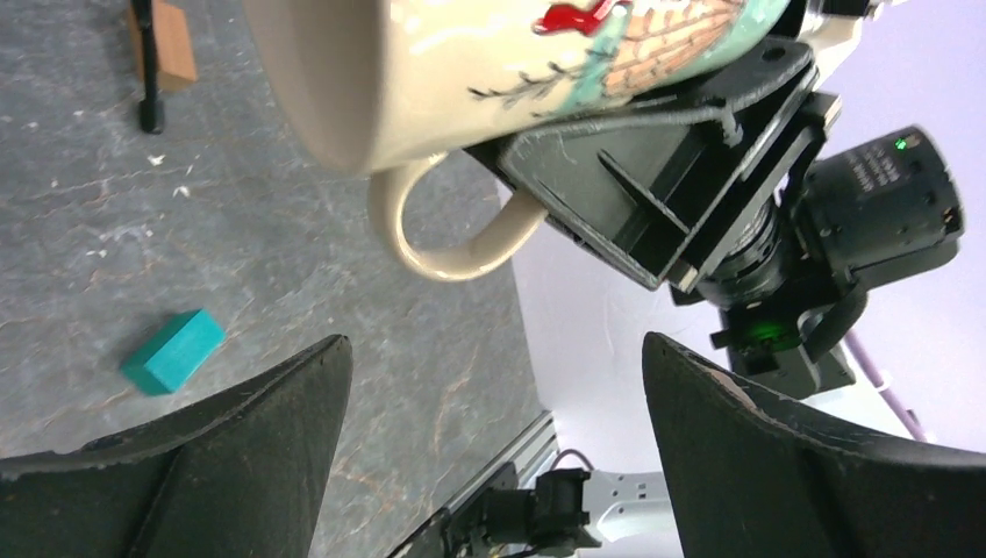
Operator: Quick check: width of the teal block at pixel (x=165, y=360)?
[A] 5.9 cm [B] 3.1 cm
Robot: [B] 3.1 cm
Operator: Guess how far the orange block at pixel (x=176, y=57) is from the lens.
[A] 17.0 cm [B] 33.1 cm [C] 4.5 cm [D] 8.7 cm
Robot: [B] 33.1 cm
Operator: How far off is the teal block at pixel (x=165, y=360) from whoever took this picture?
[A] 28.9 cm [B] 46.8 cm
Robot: [A] 28.9 cm
